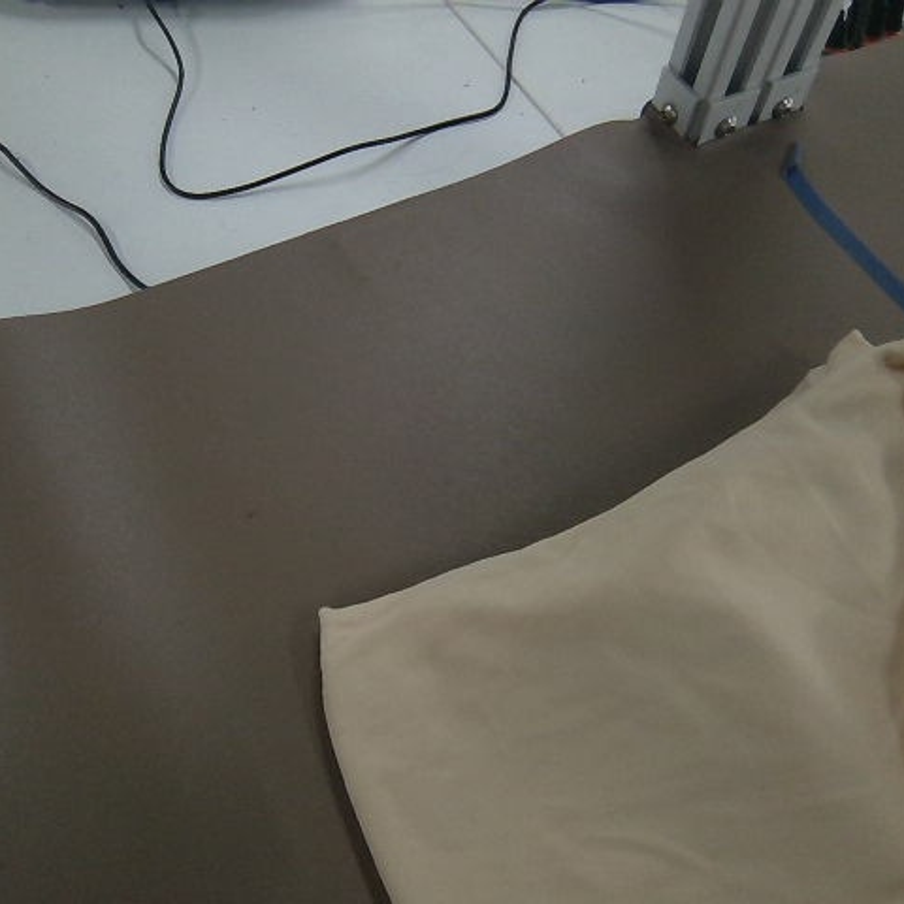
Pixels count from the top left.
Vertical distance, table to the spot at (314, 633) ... 0.00 m
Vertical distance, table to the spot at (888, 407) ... 0.02 m
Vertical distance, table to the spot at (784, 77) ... 0.03 m
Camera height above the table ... 0.28 m
